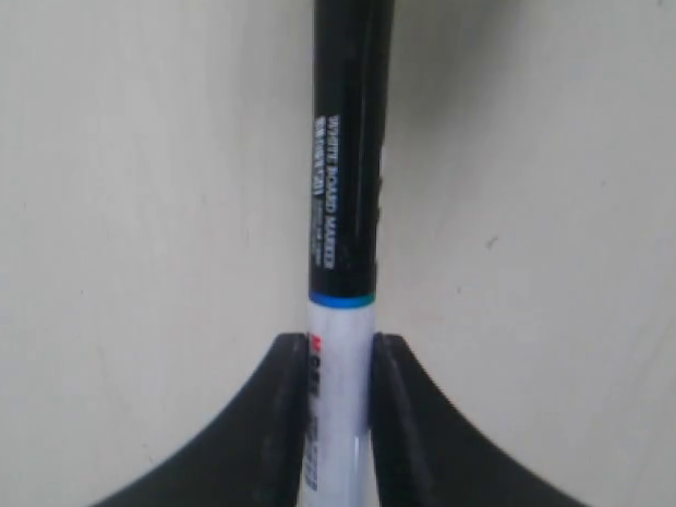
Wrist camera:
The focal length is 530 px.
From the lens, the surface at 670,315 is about 6 inches away.
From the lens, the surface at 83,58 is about 6 inches away.
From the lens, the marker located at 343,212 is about 4 inches away.
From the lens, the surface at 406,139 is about 6 inches away.
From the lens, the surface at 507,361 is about 6 inches away.
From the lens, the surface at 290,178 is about 6 inches away.
